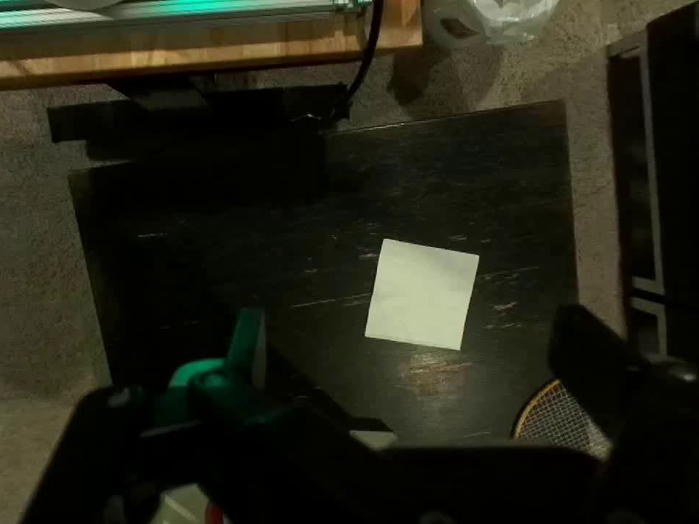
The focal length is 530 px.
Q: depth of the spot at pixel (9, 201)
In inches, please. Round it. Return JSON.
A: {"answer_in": 46}
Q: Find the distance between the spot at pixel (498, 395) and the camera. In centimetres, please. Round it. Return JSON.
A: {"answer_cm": 95}
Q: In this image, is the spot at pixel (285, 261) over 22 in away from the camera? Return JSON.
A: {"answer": true}
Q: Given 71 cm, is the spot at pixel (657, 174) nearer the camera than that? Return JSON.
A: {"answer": false}
